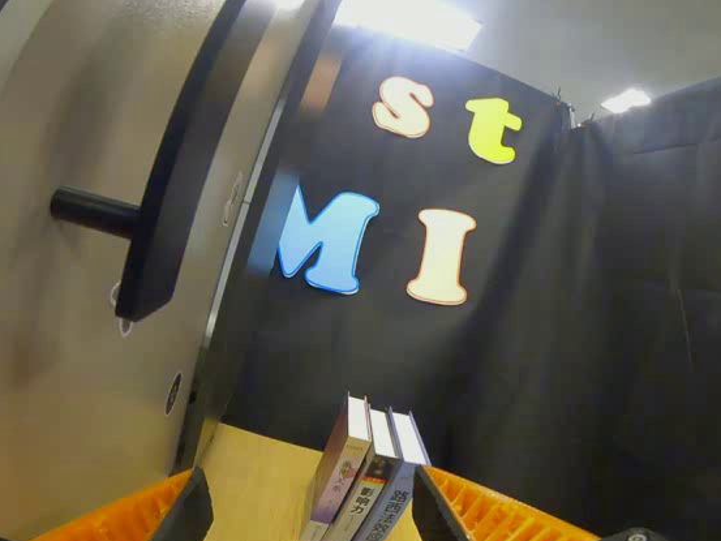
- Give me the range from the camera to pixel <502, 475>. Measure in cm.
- 65.0 cm.
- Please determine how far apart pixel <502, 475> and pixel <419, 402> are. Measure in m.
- 0.245 m.
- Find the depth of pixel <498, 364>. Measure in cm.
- 78.6 cm.
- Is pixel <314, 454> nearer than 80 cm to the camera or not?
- Yes.
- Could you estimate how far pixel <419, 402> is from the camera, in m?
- 0.809 m.
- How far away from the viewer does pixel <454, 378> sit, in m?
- 0.828 m.
